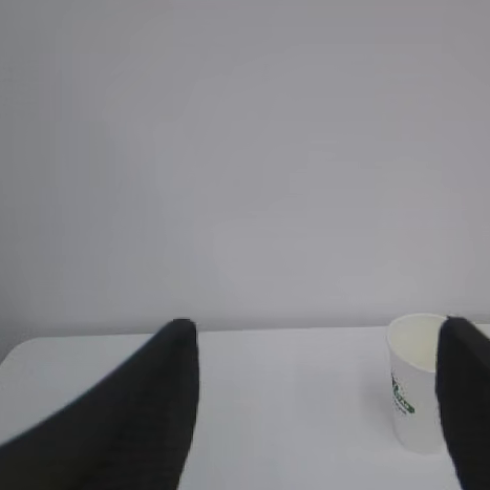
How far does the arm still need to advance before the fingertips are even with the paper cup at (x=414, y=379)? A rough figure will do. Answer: Still 28 cm.
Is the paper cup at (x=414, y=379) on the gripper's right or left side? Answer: Right, judging by the image.
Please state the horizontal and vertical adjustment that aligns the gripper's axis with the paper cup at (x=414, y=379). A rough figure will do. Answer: Move the gripper 9 cm right and 23 cm down.
